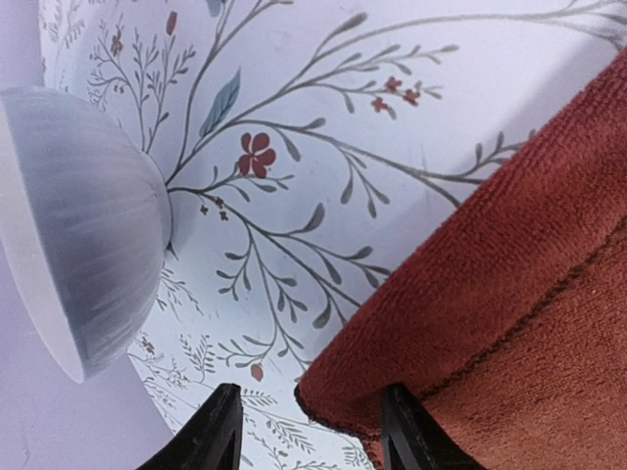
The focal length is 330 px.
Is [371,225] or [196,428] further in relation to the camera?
[371,225]

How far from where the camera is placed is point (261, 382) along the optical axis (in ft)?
0.460

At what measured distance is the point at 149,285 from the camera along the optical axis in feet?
0.351

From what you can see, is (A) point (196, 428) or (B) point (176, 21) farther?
(B) point (176, 21)

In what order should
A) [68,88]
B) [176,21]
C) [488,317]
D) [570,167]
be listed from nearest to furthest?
1. [570,167]
2. [488,317]
3. [176,21]
4. [68,88]

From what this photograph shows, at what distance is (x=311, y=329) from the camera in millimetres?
114

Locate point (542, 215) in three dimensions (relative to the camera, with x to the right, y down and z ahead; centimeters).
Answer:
(5.1, -0.3, 6.2)

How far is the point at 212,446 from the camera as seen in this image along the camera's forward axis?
6.2 cm

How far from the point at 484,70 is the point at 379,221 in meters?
0.048

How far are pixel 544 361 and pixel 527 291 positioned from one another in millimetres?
23

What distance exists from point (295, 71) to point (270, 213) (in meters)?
0.045

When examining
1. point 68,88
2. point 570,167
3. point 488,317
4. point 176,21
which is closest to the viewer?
point 570,167

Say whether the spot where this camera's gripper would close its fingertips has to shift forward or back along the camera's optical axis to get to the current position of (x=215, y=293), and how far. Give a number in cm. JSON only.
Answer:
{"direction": "forward", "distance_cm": 4.3}

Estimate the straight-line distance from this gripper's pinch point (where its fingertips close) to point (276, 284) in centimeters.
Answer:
4.1

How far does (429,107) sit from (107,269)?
9.6 centimetres

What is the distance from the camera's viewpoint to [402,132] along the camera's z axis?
0.079 m

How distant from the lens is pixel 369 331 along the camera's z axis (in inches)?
3.59

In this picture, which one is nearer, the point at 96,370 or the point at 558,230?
the point at 558,230

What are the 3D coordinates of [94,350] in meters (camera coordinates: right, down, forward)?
(-0.065, 0.036, 0.082)

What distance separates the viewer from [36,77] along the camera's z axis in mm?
204

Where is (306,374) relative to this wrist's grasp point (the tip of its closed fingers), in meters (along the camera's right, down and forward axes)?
(-0.002, -0.001, 0.017)

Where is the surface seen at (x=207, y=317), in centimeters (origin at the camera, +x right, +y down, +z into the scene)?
(-4.7, 4.0, 14.5)

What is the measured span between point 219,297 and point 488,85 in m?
0.122

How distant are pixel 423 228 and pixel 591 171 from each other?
0.146 ft

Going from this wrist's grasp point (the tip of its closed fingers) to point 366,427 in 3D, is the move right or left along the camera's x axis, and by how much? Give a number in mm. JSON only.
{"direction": "right", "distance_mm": 20}

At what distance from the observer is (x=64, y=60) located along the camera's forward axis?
16.5 cm

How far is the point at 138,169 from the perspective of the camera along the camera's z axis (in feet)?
0.349
